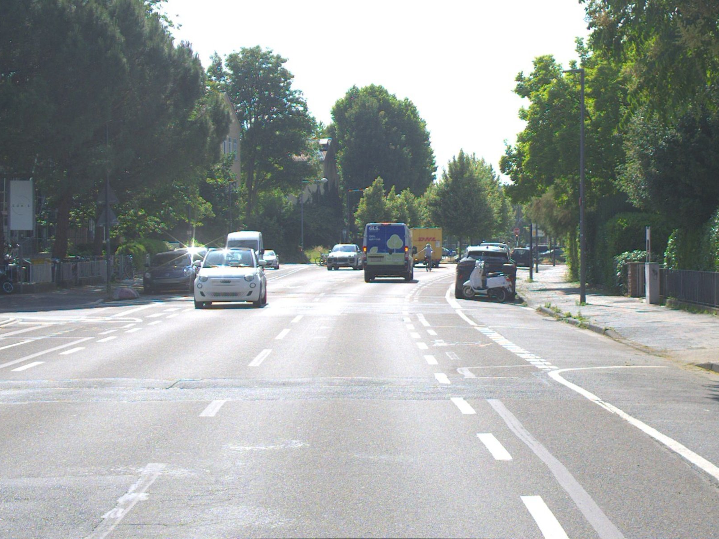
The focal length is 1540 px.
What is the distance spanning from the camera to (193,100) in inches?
2243

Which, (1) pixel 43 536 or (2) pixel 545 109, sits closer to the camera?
(1) pixel 43 536

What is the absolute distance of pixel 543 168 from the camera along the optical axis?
5429 centimetres

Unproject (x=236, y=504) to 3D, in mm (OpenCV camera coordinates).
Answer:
(-704, 1329, 8785)

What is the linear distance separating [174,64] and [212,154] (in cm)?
572

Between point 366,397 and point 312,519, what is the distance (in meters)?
6.96

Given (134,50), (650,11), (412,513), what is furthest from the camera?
(134,50)

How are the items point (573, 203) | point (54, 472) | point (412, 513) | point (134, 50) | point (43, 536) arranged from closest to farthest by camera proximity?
point (43, 536) → point (412, 513) → point (54, 472) → point (134, 50) → point (573, 203)

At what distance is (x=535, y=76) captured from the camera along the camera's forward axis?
185 feet

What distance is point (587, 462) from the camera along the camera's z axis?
10704 millimetres

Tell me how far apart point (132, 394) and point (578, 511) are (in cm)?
768

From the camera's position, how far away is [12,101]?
46.3m

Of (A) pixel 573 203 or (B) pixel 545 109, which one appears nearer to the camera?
(B) pixel 545 109

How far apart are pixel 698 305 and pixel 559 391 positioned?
20.7 m

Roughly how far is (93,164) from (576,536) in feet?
142

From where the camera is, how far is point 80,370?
18.4 meters

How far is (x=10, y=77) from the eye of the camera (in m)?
46.3

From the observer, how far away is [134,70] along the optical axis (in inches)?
1917

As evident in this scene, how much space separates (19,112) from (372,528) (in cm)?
4069

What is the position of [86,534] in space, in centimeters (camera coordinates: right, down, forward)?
(-140, 135, 788)

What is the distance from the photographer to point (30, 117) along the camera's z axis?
153ft

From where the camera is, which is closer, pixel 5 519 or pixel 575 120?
pixel 5 519

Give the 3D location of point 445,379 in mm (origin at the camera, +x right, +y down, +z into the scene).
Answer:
(974, 1239, 17437)
